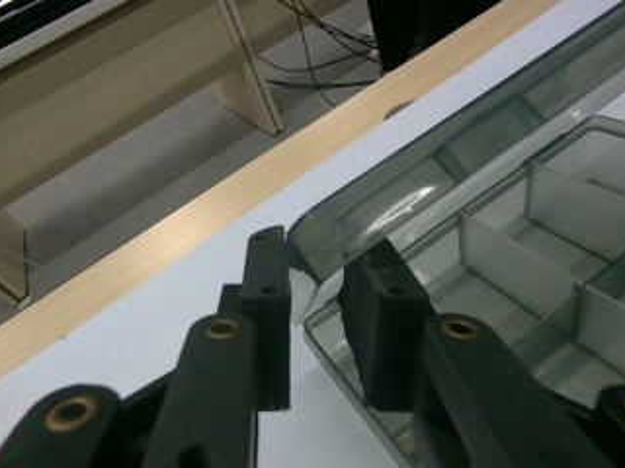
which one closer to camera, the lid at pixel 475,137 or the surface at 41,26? That would be the lid at pixel 475,137.
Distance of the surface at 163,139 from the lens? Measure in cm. The surface at 163,139 sits about 215.5 centimeters away.
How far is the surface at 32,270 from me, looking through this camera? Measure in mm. About 1648 millimeters from the camera.
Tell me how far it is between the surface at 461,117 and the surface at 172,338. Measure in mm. Straight line: 240 millimeters.
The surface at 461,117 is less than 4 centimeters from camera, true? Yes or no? no
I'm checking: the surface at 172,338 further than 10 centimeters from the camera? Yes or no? yes
